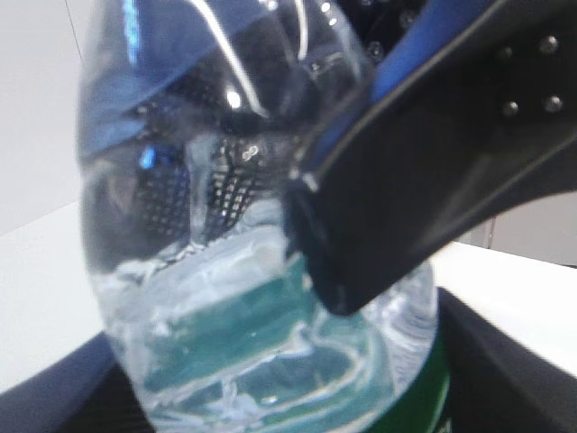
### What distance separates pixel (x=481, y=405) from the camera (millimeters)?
85 mm

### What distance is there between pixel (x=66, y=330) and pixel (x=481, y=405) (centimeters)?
68.7 cm

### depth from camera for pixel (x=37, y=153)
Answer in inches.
35.9 in

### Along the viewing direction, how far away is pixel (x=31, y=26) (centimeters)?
84.2 cm

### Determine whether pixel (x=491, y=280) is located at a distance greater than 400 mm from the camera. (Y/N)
Y

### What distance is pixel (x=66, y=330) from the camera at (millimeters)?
650 mm

